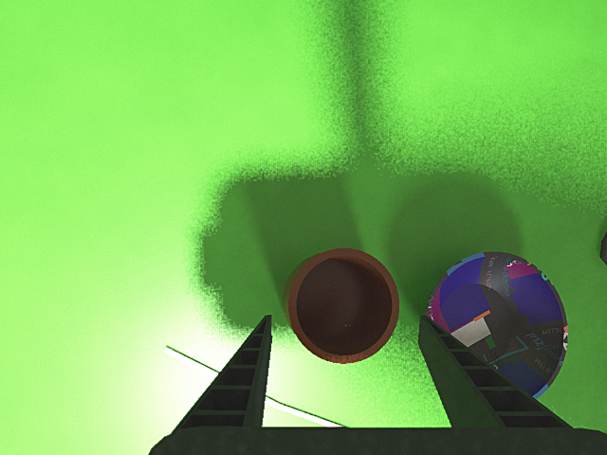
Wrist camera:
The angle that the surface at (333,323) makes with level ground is 0°.
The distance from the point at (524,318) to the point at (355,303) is 10.7 cm.
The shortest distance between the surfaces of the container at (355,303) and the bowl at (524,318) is 1.9 cm.
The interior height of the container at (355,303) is 2.9 cm.
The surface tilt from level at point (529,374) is 53°.
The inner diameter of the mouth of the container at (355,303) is 5.0 cm.
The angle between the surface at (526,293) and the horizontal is 50°.
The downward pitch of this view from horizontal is 79°.
